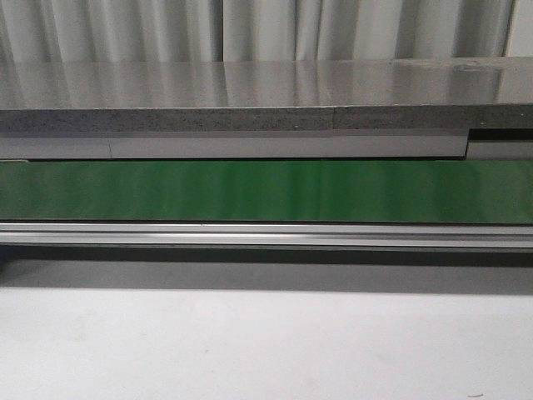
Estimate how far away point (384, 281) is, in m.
0.387
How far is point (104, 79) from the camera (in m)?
1.367
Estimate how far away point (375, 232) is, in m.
0.357
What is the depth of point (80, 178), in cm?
45.3
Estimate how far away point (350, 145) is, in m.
0.679
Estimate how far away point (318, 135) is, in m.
0.677
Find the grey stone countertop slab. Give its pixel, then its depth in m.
(170, 95), 1.290 m
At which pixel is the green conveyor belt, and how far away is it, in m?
(491, 191), 0.398 m
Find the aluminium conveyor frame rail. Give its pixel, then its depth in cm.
(331, 235), 36.0 cm
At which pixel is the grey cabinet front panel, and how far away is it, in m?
(352, 144), 0.679 m
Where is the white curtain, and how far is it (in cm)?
(32, 31), 126.1 cm
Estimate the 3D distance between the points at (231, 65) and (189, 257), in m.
0.927
